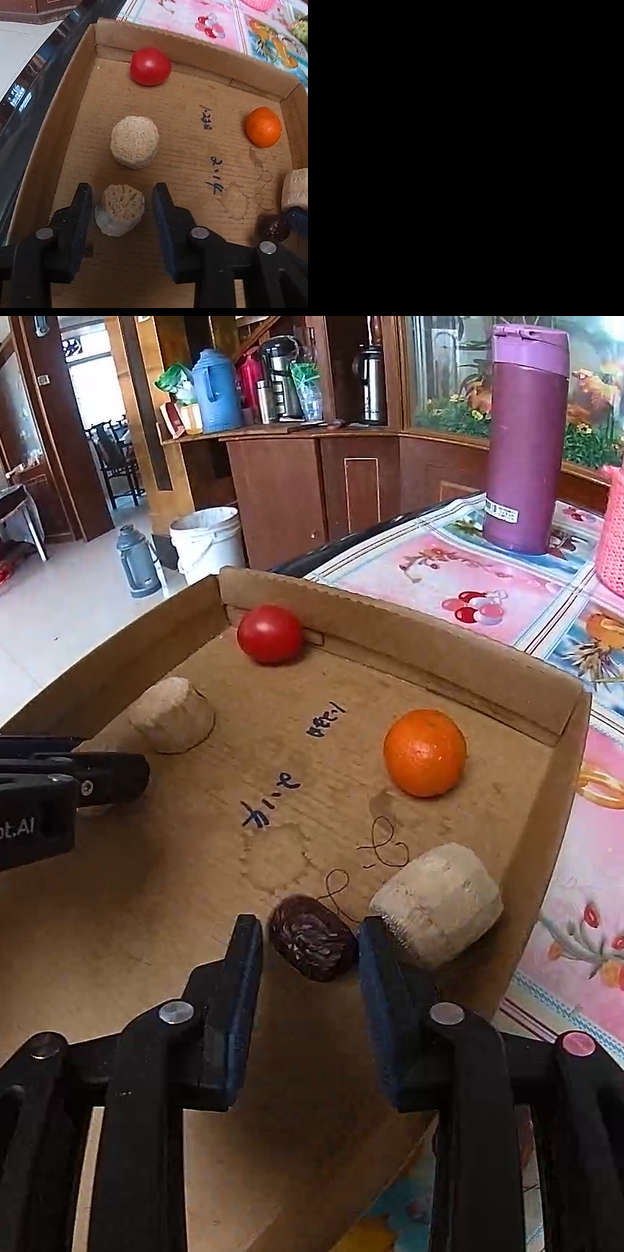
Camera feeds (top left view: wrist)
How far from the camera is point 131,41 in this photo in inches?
6.60

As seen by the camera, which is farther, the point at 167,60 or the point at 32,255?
the point at 167,60

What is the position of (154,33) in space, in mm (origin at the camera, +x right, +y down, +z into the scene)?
(2, -93, 161)

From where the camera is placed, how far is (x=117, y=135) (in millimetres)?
133

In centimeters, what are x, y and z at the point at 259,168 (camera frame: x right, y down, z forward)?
(8.7, 1.3, 17.3)

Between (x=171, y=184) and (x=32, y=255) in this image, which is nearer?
(x=32, y=255)

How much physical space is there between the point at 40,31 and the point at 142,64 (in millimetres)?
1396

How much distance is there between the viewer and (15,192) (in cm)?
12.8

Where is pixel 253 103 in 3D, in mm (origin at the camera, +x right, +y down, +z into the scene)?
(98, -46, 202)

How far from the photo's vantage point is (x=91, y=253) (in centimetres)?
12.2

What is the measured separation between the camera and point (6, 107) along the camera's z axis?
0.493ft

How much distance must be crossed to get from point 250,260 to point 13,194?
0.451 ft

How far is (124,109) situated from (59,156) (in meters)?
0.060

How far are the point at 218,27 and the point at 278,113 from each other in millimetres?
134

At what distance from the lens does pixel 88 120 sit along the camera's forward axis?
0.156 metres

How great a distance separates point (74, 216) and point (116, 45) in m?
0.141

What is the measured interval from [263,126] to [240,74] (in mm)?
57

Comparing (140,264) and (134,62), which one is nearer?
(140,264)

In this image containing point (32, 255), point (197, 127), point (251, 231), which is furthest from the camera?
point (197, 127)

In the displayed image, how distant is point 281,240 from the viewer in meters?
0.141

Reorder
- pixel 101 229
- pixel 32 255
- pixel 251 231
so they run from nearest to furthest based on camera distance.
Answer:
pixel 32 255
pixel 101 229
pixel 251 231

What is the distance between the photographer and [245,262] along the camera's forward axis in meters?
0.072

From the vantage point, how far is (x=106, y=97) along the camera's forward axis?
0.546 ft
